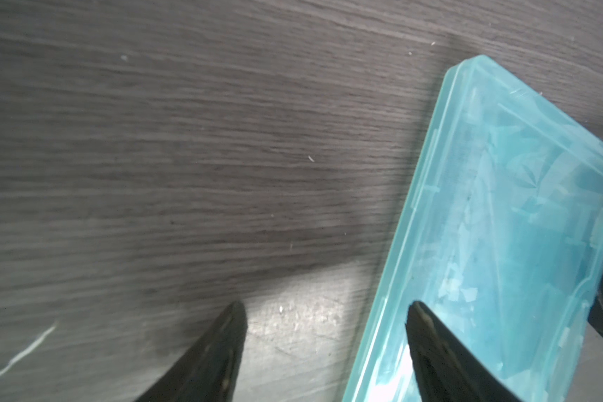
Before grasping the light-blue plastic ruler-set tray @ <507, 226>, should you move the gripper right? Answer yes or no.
yes
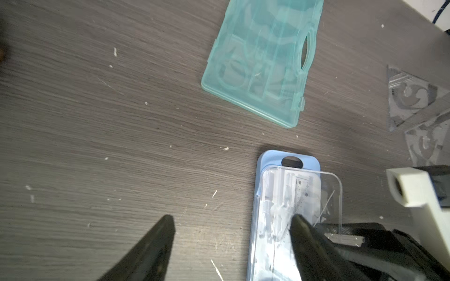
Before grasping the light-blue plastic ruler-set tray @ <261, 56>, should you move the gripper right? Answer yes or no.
yes
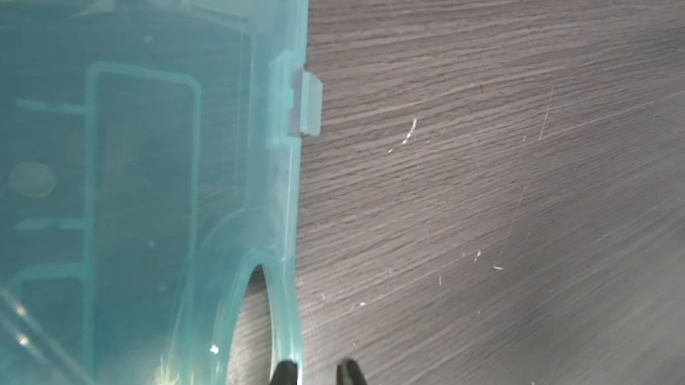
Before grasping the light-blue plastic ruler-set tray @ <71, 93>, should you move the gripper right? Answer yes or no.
no
